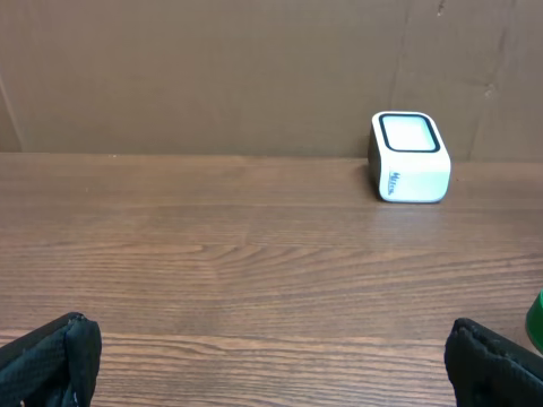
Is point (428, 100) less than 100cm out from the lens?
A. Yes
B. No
A
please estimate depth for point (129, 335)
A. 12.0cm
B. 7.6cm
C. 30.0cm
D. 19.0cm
C
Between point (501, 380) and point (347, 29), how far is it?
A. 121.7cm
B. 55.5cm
B
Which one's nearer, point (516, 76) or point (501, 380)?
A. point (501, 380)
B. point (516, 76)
A
